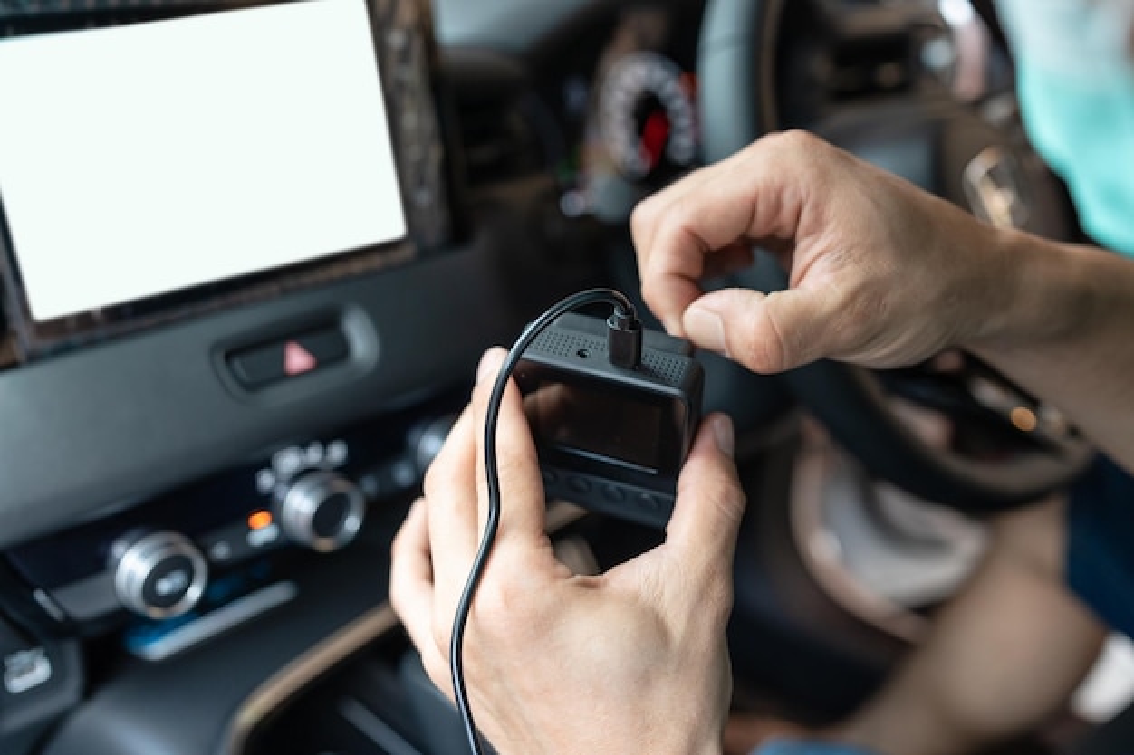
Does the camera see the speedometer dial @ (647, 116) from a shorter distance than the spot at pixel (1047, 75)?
no

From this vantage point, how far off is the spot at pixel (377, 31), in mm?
845 millimeters

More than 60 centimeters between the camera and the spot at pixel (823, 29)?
yes

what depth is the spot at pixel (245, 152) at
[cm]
79.4 centimeters

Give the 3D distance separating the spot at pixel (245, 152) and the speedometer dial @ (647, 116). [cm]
52.9 centimeters

